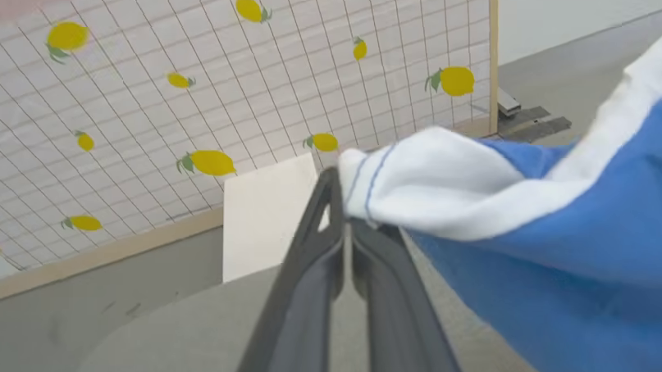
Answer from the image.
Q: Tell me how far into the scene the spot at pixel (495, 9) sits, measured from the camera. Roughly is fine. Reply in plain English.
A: Its depth is about 795 mm.
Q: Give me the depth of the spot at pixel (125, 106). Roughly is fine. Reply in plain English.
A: Estimated at 762 mm.
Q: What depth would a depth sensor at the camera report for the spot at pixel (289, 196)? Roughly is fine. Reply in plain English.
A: It's about 857 mm away.
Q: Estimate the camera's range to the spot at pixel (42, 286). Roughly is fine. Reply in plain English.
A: The camera is 1057 mm from the spot at pixel (42, 286).
